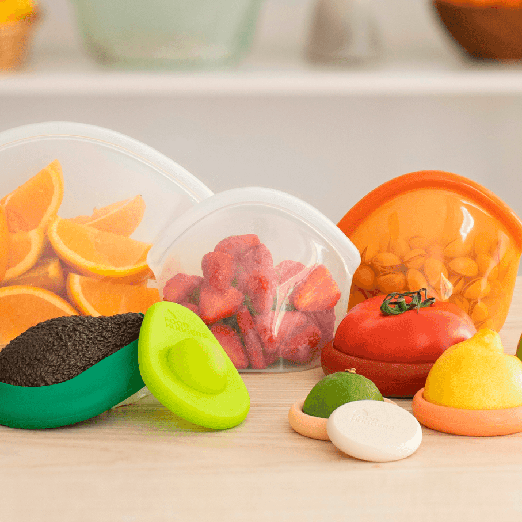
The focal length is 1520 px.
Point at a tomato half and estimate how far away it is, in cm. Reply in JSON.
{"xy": [402, 331], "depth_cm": 92.8}
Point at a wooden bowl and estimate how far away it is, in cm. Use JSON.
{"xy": [511, 27], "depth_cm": 197.3}
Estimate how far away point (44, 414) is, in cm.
87.4
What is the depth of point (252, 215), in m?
0.948
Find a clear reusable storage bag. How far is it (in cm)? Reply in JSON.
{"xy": [39, 229], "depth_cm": 98.5}
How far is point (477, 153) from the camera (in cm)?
231.7
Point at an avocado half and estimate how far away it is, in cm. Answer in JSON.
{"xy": [62, 371], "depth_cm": 87.6}
